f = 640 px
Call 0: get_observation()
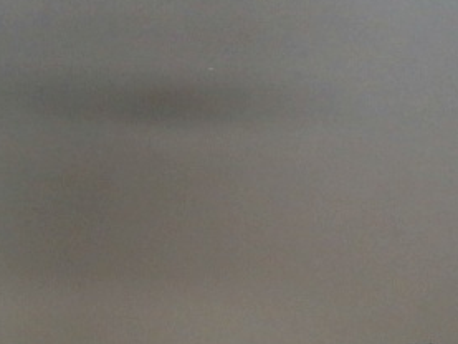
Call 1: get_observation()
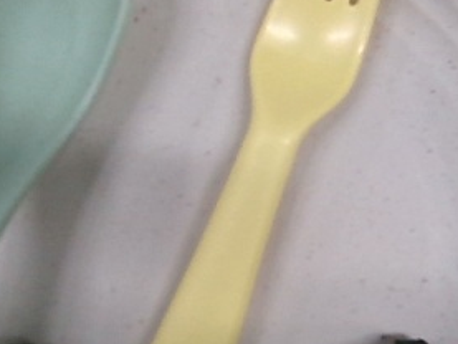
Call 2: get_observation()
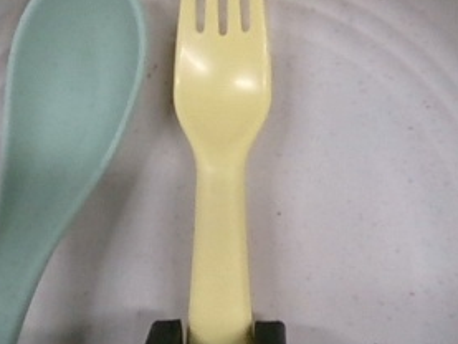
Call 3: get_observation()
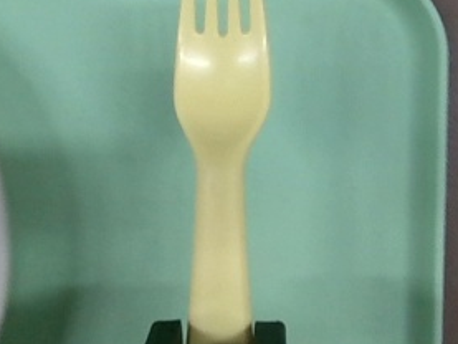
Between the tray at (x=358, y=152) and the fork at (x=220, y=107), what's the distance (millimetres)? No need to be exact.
87 mm

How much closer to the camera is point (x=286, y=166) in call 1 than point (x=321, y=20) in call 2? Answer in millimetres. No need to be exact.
28 mm

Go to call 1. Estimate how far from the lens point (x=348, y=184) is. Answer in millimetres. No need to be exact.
151 mm

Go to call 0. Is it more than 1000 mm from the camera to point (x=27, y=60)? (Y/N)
N

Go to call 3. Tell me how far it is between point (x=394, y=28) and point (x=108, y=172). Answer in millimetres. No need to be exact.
113 mm

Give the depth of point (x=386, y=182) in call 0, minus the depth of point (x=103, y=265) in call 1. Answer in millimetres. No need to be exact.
382 mm

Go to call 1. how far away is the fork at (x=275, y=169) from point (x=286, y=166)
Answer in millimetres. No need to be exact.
3 mm

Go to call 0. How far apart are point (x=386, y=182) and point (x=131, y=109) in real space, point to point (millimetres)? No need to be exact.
221 mm

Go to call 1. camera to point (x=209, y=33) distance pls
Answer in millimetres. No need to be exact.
154 mm

